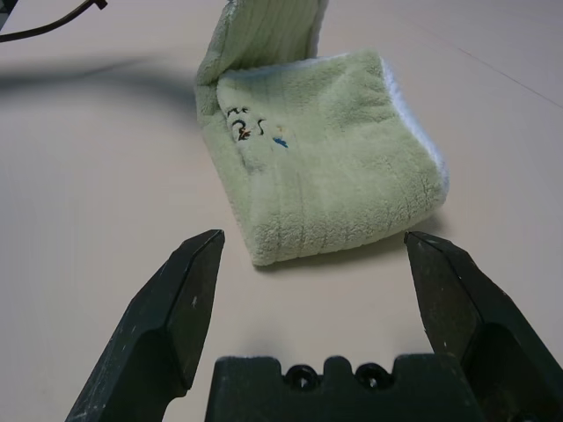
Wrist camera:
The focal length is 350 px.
The spot at pixel (128, 68) is how far from the spot at pixel (258, 294)? Give it in mm. Just the number.
267

Can you measure the spot at pixel (525, 119) to the spot at pixel (15, 209)? Give it in mm. Just the number.
415

How far is the spot at pixel (16, 386) from the spot at pixel (369, 251)? Give it in mm. Just the number.
171

Which one is closer up, the spot at pixel (258, 294) or the spot at pixel (128, 68)?
spot at pixel (258, 294)

If I'm looking through this camera, how far away is the spot at pixel (15, 209)? Give it in mm. Just the number.
189

please estimate depth for the spot at pixel (525, 119)
Give it in mm. Just the number.
328

